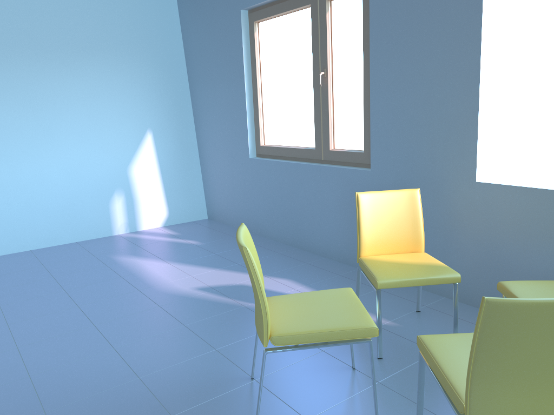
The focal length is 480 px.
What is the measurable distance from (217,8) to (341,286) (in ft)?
9.29

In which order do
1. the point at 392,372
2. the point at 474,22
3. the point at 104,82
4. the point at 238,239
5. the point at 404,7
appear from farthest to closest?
1. the point at 104,82
2. the point at 404,7
3. the point at 474,22
4. the point at 392,372
5. the point at 238,239

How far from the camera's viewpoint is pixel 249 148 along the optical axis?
4.33 m

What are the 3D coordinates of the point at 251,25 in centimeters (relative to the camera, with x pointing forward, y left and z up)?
(408, 21, 155)

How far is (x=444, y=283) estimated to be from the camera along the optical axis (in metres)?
2.15

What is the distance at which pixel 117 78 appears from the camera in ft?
15.2

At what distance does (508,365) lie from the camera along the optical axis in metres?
1.18

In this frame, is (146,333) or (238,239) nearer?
(238,239)

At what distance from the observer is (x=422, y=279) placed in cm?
214

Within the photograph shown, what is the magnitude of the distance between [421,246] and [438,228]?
0.36 metres

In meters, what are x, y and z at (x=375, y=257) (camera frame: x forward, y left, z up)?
(2.47, -0.51, -0.26)

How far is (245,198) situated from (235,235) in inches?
14.4

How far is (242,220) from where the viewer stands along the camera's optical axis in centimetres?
463

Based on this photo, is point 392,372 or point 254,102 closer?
point 392,372

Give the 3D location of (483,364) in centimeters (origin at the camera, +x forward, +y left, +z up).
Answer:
(119, -51, -39)

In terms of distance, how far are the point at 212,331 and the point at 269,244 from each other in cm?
163

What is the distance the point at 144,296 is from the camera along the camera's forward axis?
10.1 feet

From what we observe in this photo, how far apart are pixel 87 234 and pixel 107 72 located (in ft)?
5.10

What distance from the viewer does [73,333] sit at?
8.59 ft

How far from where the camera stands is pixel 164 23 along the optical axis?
4916mm

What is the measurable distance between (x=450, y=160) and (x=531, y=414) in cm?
169

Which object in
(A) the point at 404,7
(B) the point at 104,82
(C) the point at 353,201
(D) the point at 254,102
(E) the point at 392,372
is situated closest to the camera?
(E) the point at 392,372

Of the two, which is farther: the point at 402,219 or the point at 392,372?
the point at 402,219
